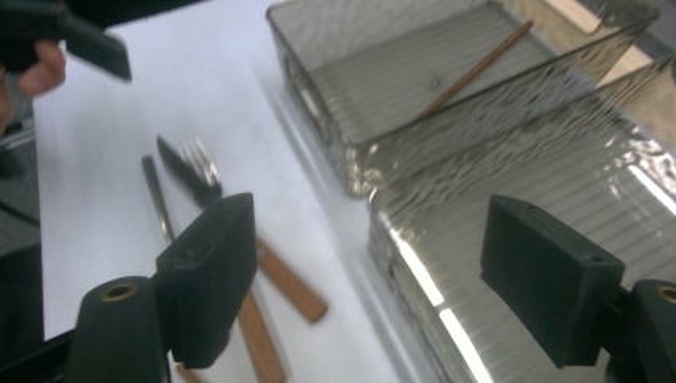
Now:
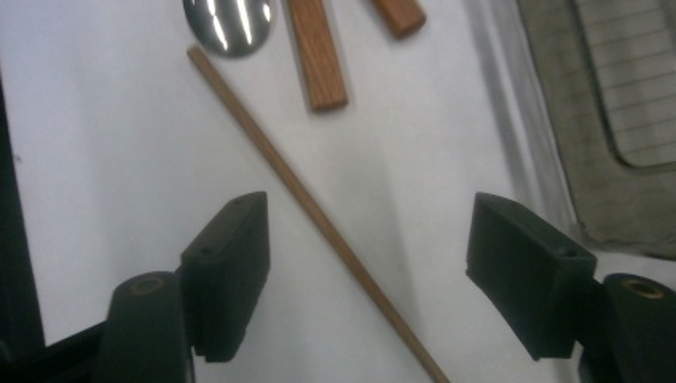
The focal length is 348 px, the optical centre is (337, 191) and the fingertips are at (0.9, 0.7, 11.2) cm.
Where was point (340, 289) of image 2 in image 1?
out of view
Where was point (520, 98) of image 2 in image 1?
[404, 341]
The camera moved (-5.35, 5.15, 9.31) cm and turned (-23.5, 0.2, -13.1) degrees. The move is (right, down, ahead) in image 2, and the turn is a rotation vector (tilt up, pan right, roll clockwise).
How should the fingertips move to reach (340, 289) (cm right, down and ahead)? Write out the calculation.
Same point in image 1: out of view, so can't triangulate
Estimated depth ≈ 15.2 cm
Right of the camera = (x - centre x) * depth / focal length = (340 - 337) * 15.2 / 348 = 0.1 cm
Down from the camera = (y - centre y) * depth / focal length = (289 - 191) * 15.2 / 348 = 4.3 cm
From the fingertips = (right, down, depth) - fingertips = (0.1, 4.3, 15.2) - (0.9, 0.7, 11.2) = (-0.8, 3.6, 4.0) cm
Between the fingers? no
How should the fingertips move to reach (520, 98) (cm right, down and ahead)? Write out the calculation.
Same point in image 1: (404, 341)
Lens distortion: small
Without the rotation = (404, 341) rotated by (23.5, -0.2, 13.1) degrees = (380, 201)
Parallax in x = 380 - 520 = -140 px
Pixels from centre = 380 - 337 = 43 px
Depth = (focal length * move right - pixels from centre * move ahead) / parallax = (348 * (-5.35) - 43 * 9.31) / (-140) = (-1861.8 - 400.33) / (-140) = -2262.13 / (-140) = 16.2 cm
Right of the camera ≈ 8.7 cm
Down from the camera ≈ -4.4 cm
From the fingertips = (right, down, depth) - fingertips = (8.7, -4.4, 16.2) - (0.9, 0.7, 11.2) = (7.8, -5.1, 5.0) cm
Between the fingers? no
